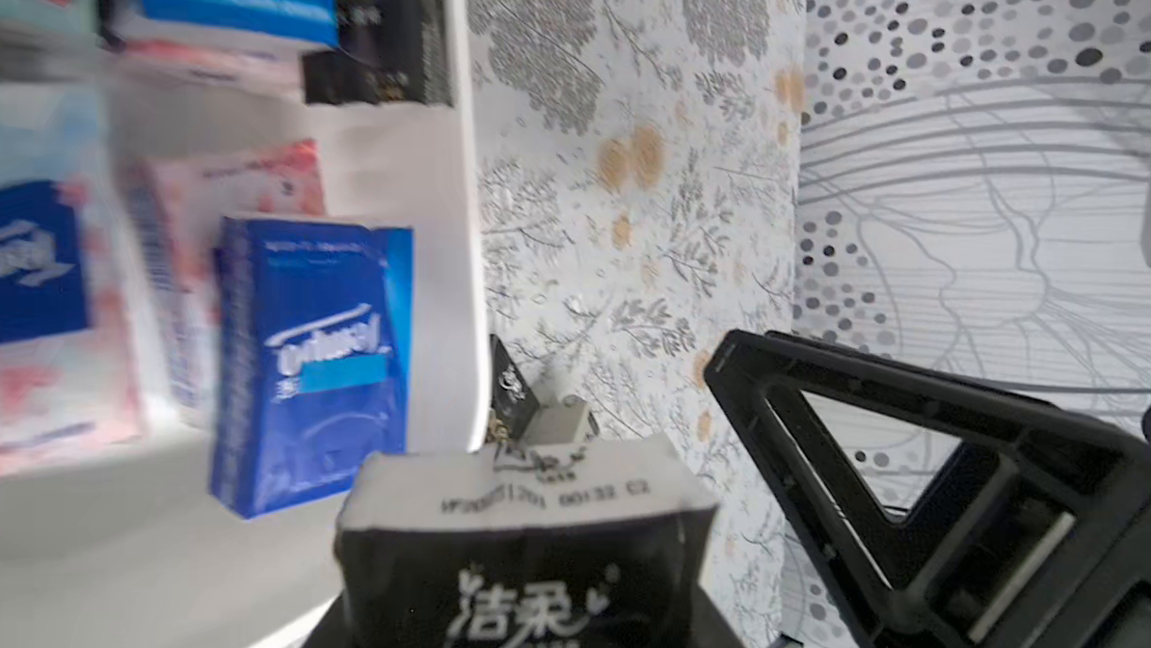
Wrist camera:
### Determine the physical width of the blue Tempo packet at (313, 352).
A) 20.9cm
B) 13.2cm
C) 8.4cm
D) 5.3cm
D

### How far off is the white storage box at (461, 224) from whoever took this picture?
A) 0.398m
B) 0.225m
B

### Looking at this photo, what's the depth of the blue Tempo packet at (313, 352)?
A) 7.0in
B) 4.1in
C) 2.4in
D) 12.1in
A

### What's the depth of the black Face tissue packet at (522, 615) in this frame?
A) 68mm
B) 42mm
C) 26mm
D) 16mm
A

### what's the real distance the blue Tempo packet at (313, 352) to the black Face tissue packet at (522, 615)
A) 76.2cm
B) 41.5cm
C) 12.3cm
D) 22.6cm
C

